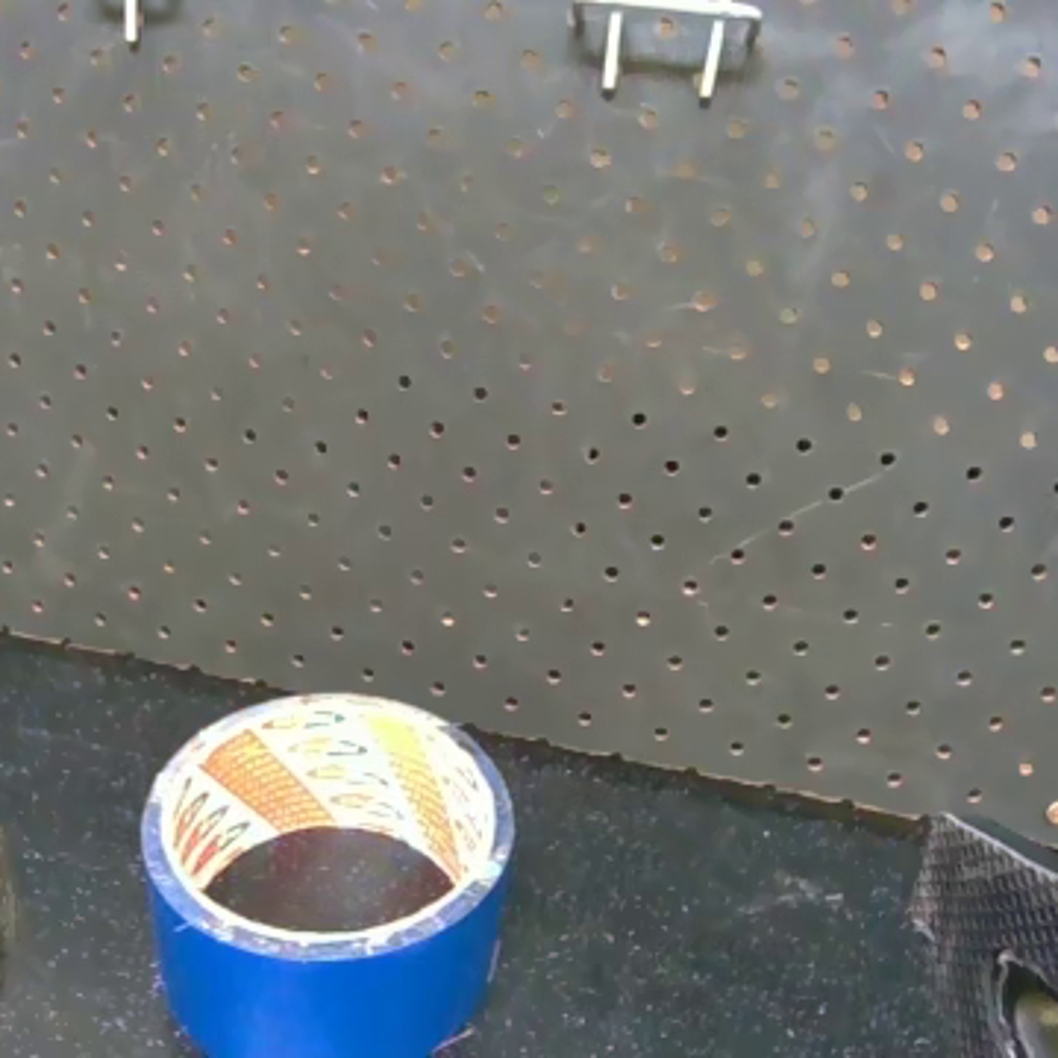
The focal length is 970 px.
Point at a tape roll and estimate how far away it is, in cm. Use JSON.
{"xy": [345, 762], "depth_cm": 28.0}
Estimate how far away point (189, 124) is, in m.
0.314
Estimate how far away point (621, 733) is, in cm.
33.3
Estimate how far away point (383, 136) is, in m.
0.305
